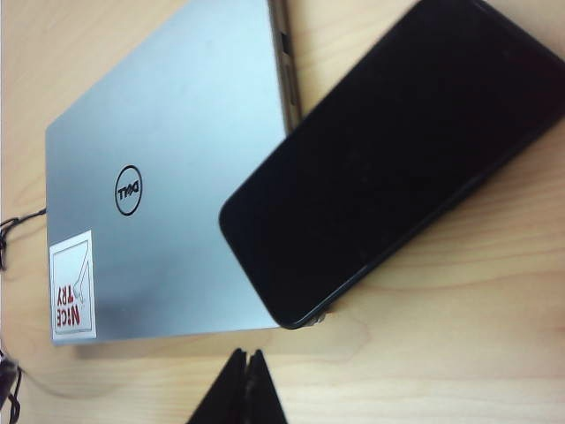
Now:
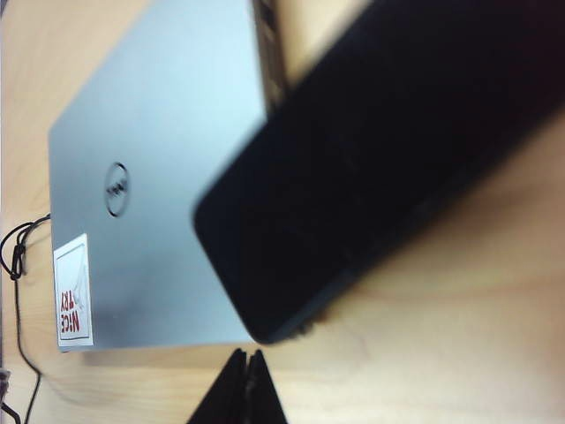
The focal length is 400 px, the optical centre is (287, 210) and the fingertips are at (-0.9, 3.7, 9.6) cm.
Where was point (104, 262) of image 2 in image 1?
[111, 259]
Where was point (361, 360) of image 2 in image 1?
[363, 343]
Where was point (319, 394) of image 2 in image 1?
[325, 373]
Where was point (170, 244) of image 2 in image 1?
[186, 242]
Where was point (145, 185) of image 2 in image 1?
[158, 187]
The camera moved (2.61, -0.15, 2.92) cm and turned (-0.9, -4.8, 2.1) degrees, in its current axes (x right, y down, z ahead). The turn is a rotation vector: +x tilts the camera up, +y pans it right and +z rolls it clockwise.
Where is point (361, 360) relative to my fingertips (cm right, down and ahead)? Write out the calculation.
Match in image 1: (363, 343)
Lens distortion: small
With the camera's turn undone = (363, 343) rotated by (0.9, 4.8, -2.1) degrees = (403, 335)
Parallax in x = 403 - 361 = 42 px
Pixels from centre = 403 - 287 = 116 px
Depth = (focal length * move right - pixels from centre * move ahead) / parallax = (400 * 2.61 - 116 * 2.92) / 42 = (1044 - 338.72) / 42 = 705.28 / 42 = 16.8 cm
Right of the camera = (x - centre x) * depth / focal length = (361 - 287) * 16.8 / 400 = 3.1 cm
Down from the camera = (y - centre y) * depth / focal length = (360 - 210) * 16.8 / 400 = 6.3 cm
From the fingertips = (right, down, depth) - fingertips = (3.1, 6.3, 16.8) - (-0.9, 3.7, 9.6) = (4.0, 2.6, 7.2) cm
Between the fingers? no
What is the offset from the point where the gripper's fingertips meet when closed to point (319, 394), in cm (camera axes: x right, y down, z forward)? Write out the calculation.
Match in image 1: (325, 373)
Lens distortion: small
With the camera's turn undone = (325, 373) rotated by (0.9, 4.8, -2.1) degrees = (365, 366)
Parallax in x = 365 - 319 = 46 px
Pixels from centre = 365 - 287 = 78 px
Depth = (focal length * move right - pixels from centre * move ahead) / parallax = (400 * 2.61 - 78 * 2.92) / 46 = (1044 - 227.76) / 46 = 816.24 / 46 = 17.7 cm
Right of the camera = (x - centre x) * depth / focal length = (319 - 287) * 17.7 / 400 = 1.4 cm
Down from the camera = (y - centre y) * depth / focal length = (394 - 210) * 17.7 / 400 = 8.1 cm
From the fingertips = (right, down, depth) - fingertips = (1.4, 8.1, 17.7) - (-0.9, 3.7, 9.6) = (2.3, 4.4, 8.1) cm
Between the fingers? no
